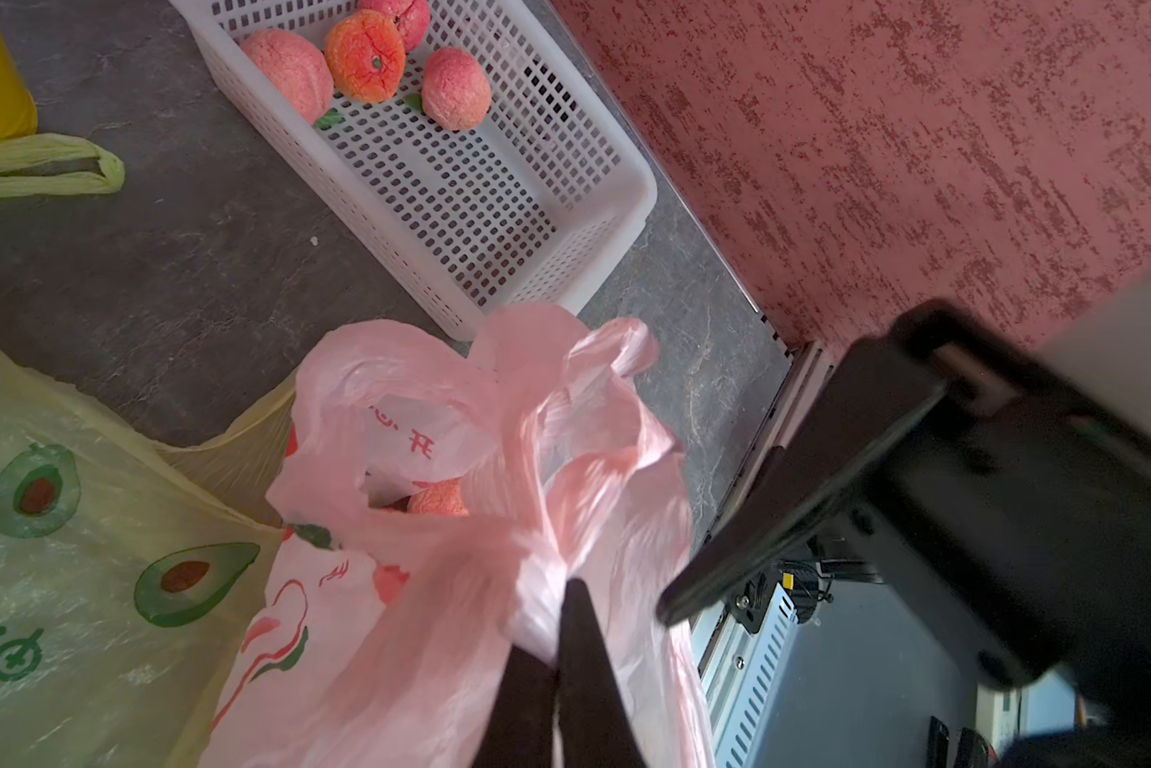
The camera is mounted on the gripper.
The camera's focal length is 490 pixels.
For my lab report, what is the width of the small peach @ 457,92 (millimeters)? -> 62 millimeters
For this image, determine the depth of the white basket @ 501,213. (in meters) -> 0.490 meters
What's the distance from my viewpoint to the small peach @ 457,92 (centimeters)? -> 44.0 centimeters
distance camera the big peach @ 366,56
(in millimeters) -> 398 millimeters
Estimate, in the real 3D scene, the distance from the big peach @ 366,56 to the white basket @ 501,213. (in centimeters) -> 16.8 centimeters
